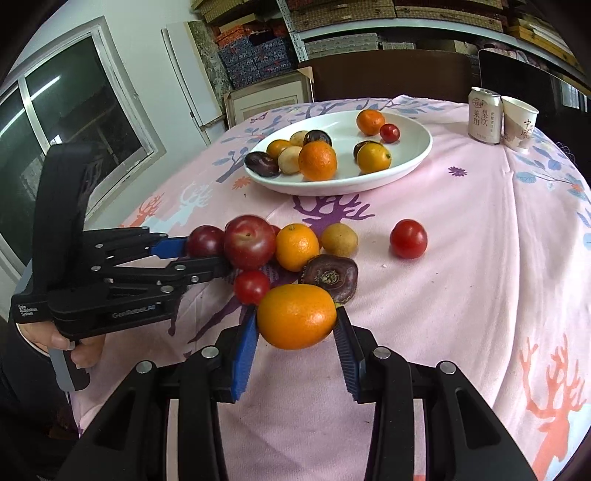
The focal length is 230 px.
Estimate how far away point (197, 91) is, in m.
1.098
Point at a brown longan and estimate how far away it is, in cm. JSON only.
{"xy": [339, 240], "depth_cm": 17.1}
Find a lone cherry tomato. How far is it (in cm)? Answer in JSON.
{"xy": [408, 239], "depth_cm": 15.2}
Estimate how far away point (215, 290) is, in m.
0.201
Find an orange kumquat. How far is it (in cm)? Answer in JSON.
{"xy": [296, 321], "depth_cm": 10.1}
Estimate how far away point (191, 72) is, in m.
1.002
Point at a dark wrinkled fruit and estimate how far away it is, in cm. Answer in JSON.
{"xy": [329, 277], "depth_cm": 15.3}
